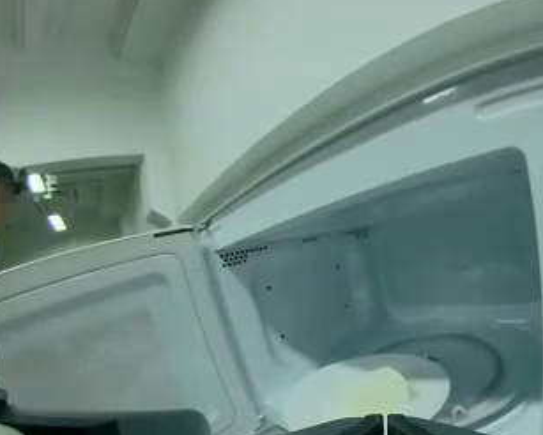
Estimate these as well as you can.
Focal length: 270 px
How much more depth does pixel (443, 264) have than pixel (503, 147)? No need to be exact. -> 256 mm
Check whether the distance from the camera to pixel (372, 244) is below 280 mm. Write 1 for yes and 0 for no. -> 0
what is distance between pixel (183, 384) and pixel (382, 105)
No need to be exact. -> 299 mm
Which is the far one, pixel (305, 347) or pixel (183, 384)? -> pixel (305, 347)
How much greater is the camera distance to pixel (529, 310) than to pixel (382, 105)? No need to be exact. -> 104 mm
